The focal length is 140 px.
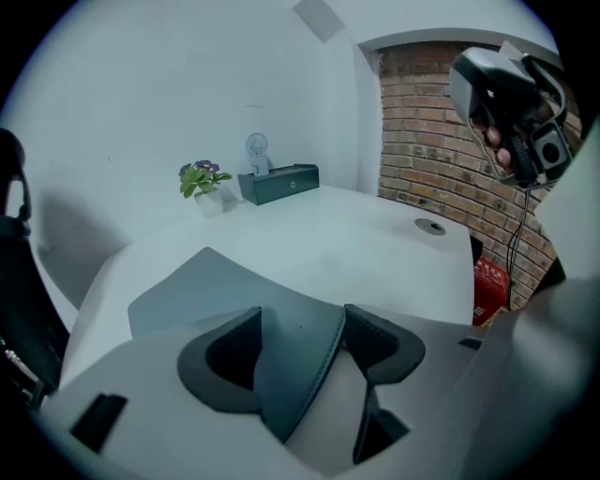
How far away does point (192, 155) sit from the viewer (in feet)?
1.01

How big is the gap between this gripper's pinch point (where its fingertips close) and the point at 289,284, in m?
0.04

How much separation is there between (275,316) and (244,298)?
35mm

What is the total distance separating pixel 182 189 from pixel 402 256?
1.399ft

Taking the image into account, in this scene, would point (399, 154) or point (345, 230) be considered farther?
point (399, 154)

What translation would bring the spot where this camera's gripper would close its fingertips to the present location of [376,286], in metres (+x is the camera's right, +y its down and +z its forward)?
(0.072, -0.002, 0.026)

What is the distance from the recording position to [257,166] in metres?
0.39

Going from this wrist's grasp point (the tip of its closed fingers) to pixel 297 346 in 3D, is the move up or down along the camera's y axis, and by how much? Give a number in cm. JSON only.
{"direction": "down", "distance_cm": 2.3}

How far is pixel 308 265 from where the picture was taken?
0.17m

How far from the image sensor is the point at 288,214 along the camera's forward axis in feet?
1.01

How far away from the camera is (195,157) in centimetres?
31.6

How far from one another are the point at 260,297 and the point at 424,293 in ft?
0.56

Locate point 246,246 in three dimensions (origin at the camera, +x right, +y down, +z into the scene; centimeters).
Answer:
(-8.7, 1.2, 21.5)

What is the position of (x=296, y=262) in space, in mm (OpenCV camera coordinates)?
(-5, 31, 177)

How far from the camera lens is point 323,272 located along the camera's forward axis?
6.32 inches

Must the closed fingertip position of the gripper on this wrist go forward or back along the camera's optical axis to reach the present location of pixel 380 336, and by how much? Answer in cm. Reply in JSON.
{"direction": "back", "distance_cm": 5.7}

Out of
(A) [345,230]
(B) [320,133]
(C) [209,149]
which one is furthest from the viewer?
(B) [320,133]

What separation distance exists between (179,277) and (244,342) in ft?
0.49

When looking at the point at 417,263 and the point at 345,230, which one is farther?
the point at 345,230

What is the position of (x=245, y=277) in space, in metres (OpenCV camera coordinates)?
(-0.061, 0.042, 0.146)

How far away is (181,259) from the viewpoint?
197 millimetres

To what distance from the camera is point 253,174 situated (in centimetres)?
42.5

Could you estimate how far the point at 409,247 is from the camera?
0.18 meters

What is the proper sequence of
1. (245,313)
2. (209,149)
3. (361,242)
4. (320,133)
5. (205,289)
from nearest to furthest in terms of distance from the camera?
1. (245,313)
2. (205,289)
3. (361,242)
4. (209,149)
5. (320,133)

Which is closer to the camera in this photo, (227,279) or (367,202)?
(227,279)

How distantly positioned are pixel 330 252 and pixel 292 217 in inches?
5.09

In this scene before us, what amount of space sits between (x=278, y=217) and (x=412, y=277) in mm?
255
